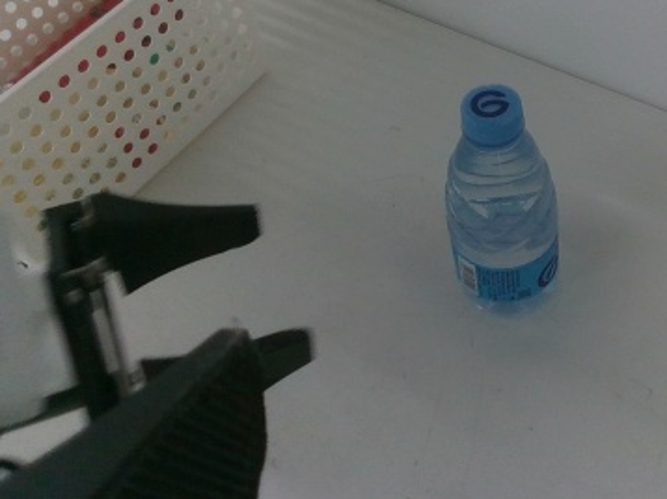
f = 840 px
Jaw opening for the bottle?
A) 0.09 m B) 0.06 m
B
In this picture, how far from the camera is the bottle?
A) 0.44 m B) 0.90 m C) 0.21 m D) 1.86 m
A
